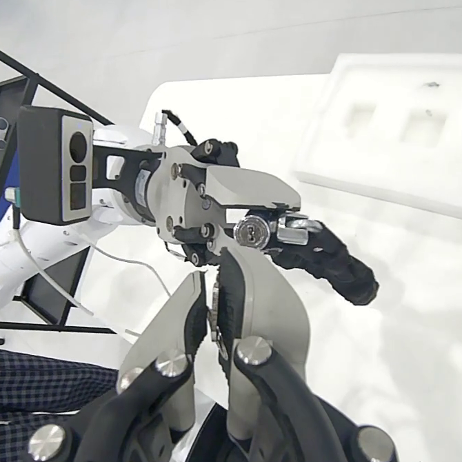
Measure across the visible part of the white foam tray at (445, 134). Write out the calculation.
Actual size ≈ 21.1 cm
Opposite edges: (413, 206), (448, 55)
Size in the image = sqrt((448 - 413)^2 + (206 - 55)^2) = 155 px
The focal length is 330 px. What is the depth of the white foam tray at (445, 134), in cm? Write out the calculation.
Depth = focal length * actual size / size in the image = 330 * 21.1 / 155 = 44.9 cm
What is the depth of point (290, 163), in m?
0.571
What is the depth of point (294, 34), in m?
1.313
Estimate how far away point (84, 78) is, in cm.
218.8
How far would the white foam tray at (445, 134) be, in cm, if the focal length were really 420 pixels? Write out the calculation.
Depth = focal length * actual size / size in the image = 420 * 21.1 / 155 = 57.2 cm
